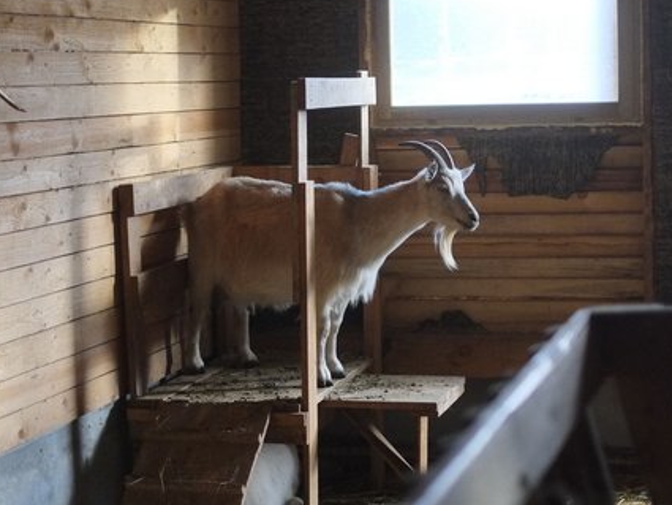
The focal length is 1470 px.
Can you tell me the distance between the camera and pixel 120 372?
236 inches

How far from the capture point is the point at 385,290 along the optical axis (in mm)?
7204

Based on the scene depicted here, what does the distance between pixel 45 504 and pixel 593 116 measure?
3283mm

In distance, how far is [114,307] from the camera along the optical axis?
5912 mm

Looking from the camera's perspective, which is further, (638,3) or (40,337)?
(638,3)

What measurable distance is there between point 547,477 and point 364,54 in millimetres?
5064

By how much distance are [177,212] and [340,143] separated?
50.5 inches

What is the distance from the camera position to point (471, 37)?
7.20 meters

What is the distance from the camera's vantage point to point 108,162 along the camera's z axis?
19.0 ft

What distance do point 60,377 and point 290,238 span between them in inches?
49.4

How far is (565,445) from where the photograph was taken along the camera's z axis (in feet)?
8.09

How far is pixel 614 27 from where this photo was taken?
706cm

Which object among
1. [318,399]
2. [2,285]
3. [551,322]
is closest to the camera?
[2,285]

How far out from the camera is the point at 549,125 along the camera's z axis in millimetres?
7091

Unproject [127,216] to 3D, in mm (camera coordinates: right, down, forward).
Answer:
(-838, -146, 5861)

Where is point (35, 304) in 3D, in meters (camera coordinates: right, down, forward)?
(-1.09, 0.19, 5.30)

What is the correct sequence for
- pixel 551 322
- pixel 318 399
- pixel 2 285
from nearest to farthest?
pixel 2 285 < pixel 318 399 < pixel 551 322

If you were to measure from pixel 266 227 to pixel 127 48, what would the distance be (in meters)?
0.97

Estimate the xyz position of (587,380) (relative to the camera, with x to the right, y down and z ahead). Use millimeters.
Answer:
(458, 233, 2687)

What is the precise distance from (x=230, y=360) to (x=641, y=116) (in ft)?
7.47

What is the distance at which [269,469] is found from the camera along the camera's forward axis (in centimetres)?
647

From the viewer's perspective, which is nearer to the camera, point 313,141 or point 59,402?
point 59,402

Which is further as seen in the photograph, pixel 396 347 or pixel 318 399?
pixel 396 347
